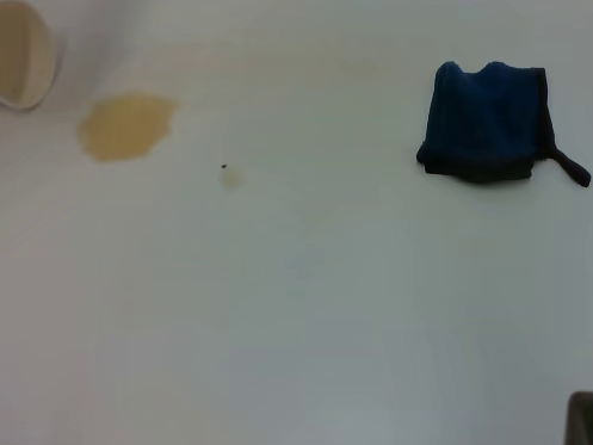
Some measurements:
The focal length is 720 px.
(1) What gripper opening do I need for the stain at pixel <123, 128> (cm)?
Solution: About 7.8 cm.
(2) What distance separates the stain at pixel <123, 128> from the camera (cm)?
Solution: About 62.4 cm.
